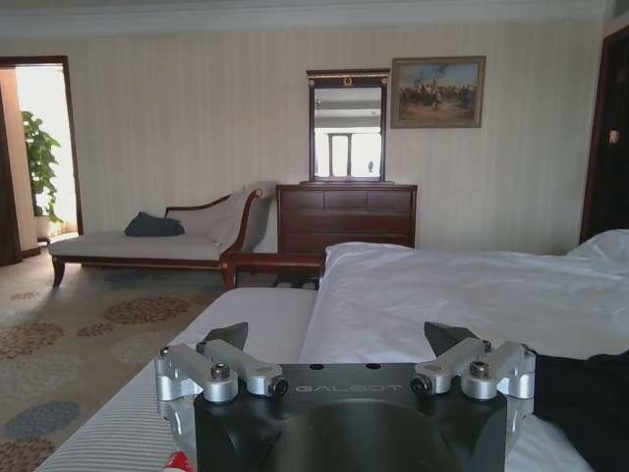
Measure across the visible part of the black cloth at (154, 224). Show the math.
Actual size: about 44.2 cm
Opposite edges: (129, 224), (180, 224)
Apparent size = 180 - 129 = 51 px
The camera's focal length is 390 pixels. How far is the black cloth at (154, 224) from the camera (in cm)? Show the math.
Distance from the camera = focal length * actual size / apparent size = 390 * 44.2 / 51 = 338.0 cm
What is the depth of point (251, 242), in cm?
328.7
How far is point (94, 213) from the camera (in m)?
3.909
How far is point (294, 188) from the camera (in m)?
3.216
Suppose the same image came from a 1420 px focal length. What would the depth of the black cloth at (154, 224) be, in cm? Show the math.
Distance from the camera = focal length * actual size / apparent size = 1420 * 44.2 / 51 = 1230.7 cm
